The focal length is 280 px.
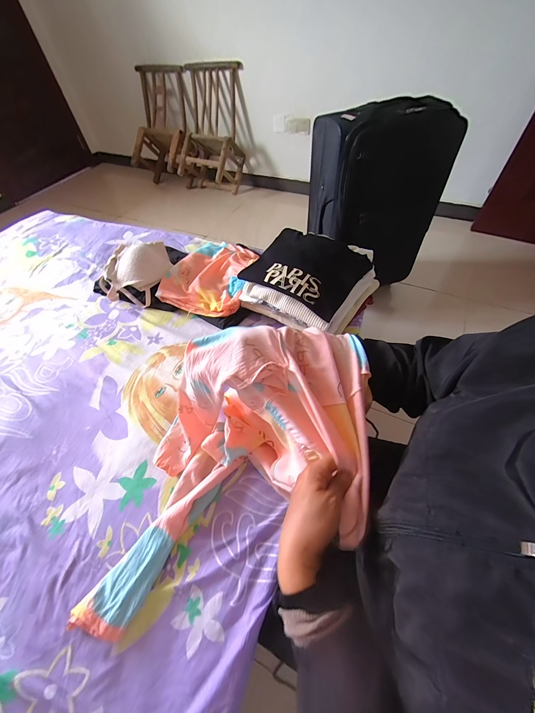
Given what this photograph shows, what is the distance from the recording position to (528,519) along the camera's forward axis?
0.592 feet

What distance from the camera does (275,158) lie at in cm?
218.3

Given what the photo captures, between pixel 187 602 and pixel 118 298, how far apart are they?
0.693 m

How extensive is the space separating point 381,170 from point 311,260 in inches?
24.00

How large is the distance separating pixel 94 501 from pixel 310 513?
40.8cm

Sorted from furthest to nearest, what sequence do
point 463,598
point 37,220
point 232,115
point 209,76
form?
point 232,115
point 209,76
point 37,220
point 463,598

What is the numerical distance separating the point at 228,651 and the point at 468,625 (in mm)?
337

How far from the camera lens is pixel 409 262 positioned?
1.339m

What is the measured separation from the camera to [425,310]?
141.9cm

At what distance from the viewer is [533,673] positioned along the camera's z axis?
14.8 centimetres

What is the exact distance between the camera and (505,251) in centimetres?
162.7

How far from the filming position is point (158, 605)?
0.392 metres

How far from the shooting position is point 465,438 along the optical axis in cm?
23.7

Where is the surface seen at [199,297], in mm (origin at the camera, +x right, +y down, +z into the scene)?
(-180, -156, 732)

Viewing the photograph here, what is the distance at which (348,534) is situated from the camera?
0.981 feet

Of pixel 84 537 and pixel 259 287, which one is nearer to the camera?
pixel 84 537

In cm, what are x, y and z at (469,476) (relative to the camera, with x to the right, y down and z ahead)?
(16.3, 9.7, 22.3)

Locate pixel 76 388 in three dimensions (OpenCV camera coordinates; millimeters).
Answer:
(-425, 70, 615)

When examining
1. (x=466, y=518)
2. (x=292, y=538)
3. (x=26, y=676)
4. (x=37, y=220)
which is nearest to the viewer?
(x=466, y=518)

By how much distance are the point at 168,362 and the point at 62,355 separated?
270mm

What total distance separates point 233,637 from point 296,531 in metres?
0.231

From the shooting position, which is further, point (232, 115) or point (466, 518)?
point (232, 115)

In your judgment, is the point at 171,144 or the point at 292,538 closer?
the point at 292,538
